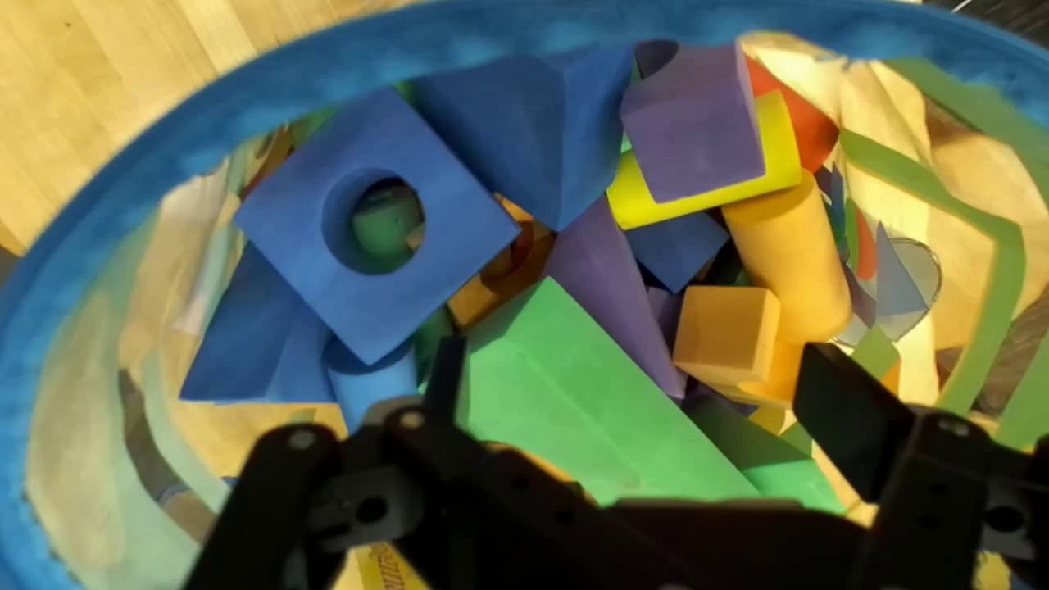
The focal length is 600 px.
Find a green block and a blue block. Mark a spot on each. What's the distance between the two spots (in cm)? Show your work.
Green block: at (562, 400), depth ≈ 21.8 cm
Blue block: at (373, 144), depth ≈ 22.2 cm
Offset in the image plane ≈ 11.7 cm
Depth offset = 22.2 - 21.8 = 0.4 cm
Distance = sqrt(offset in the image plane^2 + depth offset^2) = sqrt(11.7^2 + 0.4^2) = 11.7 cm
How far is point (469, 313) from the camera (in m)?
0.273
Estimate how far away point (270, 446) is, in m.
0.103
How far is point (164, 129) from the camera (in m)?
0.101
